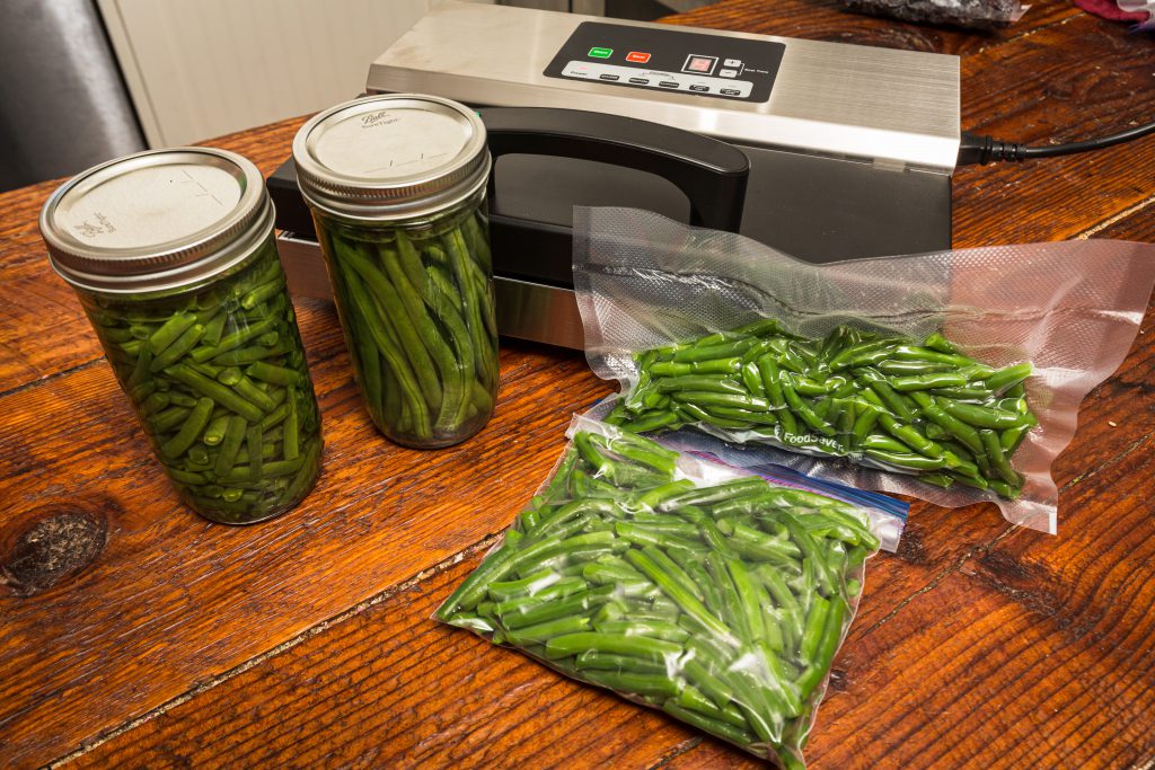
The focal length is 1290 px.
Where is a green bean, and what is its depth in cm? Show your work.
Location: (214, 391)
Edges: (169, 368), (261, 417)
Span in pixels = √((261 - 169)² + (417 - 368)²) = 104 px
Actual span ≈ 4.3 cm
Distance from the camera = focal length × actual span / span in pixels = 1290 × 4.3 / 104 = 53.3 cm
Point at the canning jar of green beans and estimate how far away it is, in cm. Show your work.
Location: (193, 321)
Edges: (128, 158), (273, 515)
Span in pixels = √((273 - 128)² + (515 - 158)²) = 385 px
Actual span ≈ 15.6 cm
Distance from the camera = focal length × actual span / span in pixels = 1290 × 15.6 / 385 = 52.3 cm
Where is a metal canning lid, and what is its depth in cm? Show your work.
Location: (156, 220)
Edges: (45, 242), (267, 198)
Span in pixels = √((267 - 45)² + (242 - 198)²) = 226 px
Actual span ≈ 8.8 cm
Distance from the camera = focal length × actual span / span in pixels = 1290 × 8.8 / 226 = 50.2 cm
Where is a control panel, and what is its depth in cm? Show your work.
Location: (670, 61)
Edges: (557, 52), (776, 70)
Span in pixels = √((776 - 557)² + (70 - 52)²) = 220 px
Actual span ≈ 13.1 cm
Distance from the camera = focal length × actual span / span in pixels = 1290 × 13.1 / 220 = 76.8 cm
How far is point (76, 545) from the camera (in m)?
0.594
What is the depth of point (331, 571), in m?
0.580
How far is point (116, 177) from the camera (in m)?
0.530
